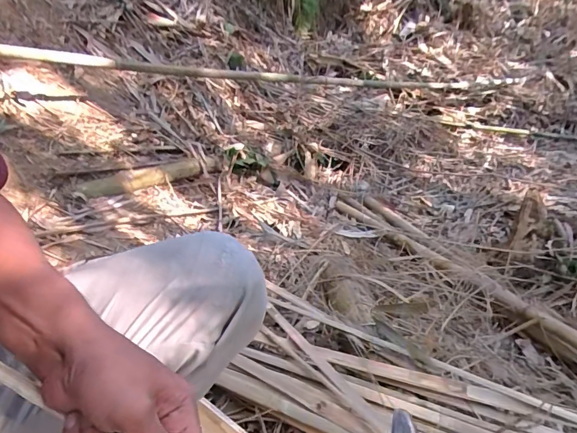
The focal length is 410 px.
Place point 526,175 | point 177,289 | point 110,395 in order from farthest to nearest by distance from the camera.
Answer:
point 526,175, point 177,289, point 110,395

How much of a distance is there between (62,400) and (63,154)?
3.871ft

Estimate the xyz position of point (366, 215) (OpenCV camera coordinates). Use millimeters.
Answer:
(315, -6, 1658)

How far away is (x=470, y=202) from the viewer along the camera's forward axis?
6.226 feet

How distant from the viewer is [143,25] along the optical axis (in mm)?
1879

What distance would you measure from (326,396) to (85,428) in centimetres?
53.8

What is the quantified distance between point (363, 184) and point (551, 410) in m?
1.360

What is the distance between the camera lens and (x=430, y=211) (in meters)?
1.827

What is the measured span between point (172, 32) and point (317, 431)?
1894 millimetres

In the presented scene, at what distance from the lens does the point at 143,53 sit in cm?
178.7

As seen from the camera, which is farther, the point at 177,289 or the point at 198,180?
the point at 198,180

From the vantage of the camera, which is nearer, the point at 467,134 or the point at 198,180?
the point at 198,180

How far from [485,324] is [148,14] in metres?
1.933

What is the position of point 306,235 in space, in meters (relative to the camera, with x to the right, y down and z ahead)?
(0.065, 0.068, 1.444)

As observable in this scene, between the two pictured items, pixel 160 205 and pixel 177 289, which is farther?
pixel 160 205

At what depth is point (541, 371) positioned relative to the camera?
95.7 cm

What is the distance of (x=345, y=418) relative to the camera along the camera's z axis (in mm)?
678

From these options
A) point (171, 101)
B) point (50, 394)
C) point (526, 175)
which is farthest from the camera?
point (526, 175)

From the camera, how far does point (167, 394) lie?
0.274 m

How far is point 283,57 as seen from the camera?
2559 mm

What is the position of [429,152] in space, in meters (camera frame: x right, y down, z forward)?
(0.756, -0.347, 2.195)

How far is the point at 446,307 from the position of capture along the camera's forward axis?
1118 millimetres

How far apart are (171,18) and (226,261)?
1.968 metres
